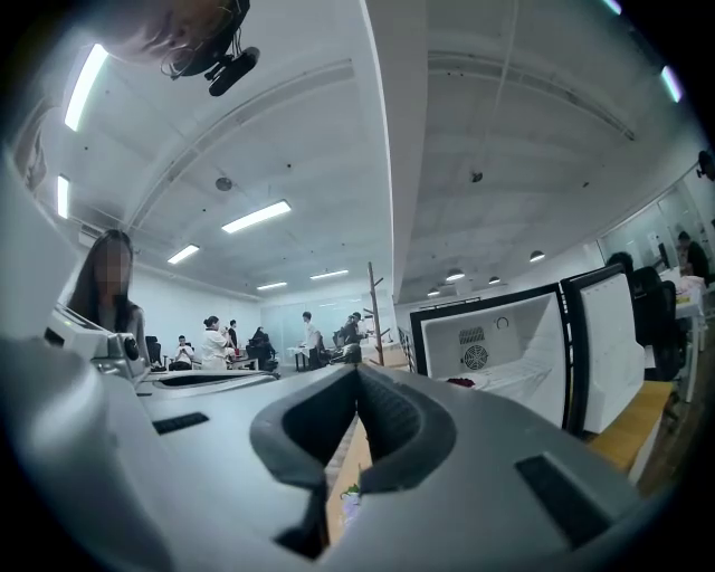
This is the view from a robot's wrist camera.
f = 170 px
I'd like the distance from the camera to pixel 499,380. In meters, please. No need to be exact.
About 0.33 m
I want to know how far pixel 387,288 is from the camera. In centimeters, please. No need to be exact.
About 510 cm
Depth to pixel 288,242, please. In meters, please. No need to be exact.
About 3.86 m
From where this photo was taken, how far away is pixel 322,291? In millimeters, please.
About 5308 mm
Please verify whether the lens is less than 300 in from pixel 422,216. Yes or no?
Yes
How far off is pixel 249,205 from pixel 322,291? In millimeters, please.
About 3309 mm
